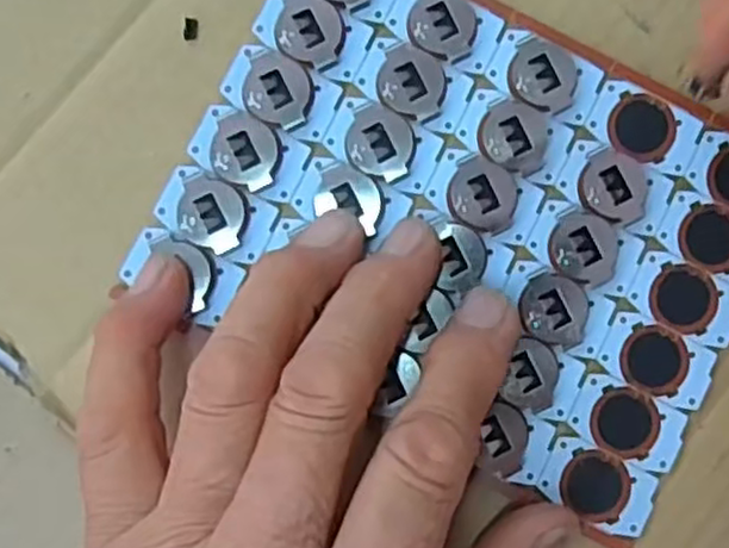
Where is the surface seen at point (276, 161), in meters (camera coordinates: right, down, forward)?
(-0.022, -0.029, 0.218)

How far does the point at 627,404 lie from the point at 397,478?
0.07m

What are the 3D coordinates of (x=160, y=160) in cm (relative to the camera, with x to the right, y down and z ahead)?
(-5.2, -3.0, 22.2)

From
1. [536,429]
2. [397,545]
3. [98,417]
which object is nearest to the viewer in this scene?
[397,545]

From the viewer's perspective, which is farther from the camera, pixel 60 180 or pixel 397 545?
pixel 60 180

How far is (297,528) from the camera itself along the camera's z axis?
0.553 ft

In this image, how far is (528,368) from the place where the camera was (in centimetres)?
21.1

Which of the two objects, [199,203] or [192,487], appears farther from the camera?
[199,203]

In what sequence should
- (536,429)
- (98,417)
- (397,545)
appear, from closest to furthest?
(397,545) < (98,417) < (536,429)

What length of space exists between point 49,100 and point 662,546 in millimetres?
199

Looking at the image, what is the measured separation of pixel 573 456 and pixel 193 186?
0.12m

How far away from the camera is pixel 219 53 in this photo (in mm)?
225

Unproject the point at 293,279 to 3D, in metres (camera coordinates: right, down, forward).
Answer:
(-0.016, 0.001, 0.193)

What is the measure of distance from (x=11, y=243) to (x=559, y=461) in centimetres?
15.3

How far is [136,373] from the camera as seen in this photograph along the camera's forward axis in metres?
0.20

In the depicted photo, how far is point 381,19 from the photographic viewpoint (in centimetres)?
22.0

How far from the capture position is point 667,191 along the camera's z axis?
0.700 ft

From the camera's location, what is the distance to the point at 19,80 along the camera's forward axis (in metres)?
0.23

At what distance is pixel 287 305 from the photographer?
19.0cm

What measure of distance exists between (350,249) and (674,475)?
103 millimetres

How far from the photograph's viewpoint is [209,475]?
0.581 feet

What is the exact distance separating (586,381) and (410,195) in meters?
0.07

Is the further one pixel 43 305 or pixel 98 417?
pixel 43 305
